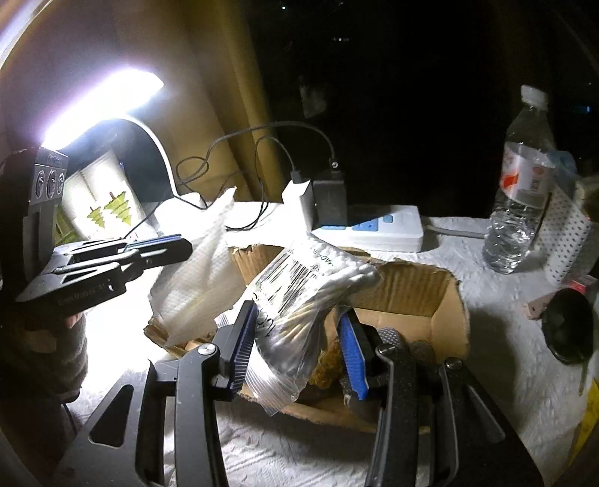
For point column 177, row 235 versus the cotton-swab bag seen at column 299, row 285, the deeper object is point column 177, row 235.
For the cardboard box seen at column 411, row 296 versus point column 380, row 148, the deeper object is point column 380, row 148.
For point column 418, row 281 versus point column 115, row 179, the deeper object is point column 115, row 179.
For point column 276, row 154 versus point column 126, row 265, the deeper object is point column 276, row 154.
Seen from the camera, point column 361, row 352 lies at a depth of 7.9 cm.
